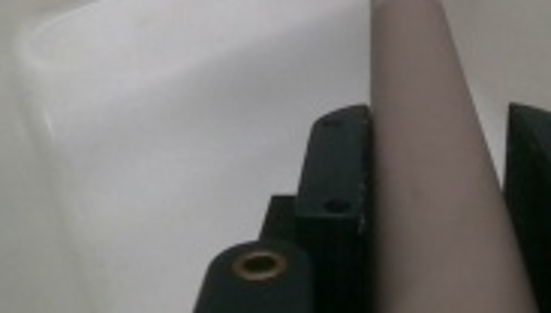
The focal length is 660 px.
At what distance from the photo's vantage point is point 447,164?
3.44 inches

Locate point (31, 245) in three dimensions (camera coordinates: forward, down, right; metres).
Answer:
(0.227, 0.028, -0.078)

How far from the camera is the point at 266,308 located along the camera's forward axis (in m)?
0.064

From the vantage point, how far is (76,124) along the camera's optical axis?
303 mm

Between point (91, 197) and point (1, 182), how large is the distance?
60mm

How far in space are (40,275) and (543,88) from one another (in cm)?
19.1

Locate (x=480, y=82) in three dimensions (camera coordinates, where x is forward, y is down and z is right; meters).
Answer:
(0.285, -0.033, 0.093)

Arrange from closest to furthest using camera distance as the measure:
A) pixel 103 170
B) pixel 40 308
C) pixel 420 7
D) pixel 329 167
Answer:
1. pixel 329 167
2. pixel 420 7
3. pixel 40 308
4. pixel 103 170

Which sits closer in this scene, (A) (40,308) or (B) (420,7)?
(B) (420,7)

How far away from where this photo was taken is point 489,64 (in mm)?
274

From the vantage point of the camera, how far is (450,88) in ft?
0.340

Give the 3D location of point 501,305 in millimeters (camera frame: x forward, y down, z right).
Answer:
(69, 16, 25)

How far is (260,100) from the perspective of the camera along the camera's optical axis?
301 millimetres

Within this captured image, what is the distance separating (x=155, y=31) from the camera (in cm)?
32.9

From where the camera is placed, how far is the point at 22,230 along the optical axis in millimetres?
224

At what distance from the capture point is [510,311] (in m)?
0.069

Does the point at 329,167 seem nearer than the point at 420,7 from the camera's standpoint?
Yes

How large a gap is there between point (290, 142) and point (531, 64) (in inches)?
4.20

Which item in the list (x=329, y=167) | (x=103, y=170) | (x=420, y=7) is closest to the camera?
(x=329, y=167)

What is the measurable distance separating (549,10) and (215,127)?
5.88 inches

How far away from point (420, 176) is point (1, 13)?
0.913 feet

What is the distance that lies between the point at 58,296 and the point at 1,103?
84 mm
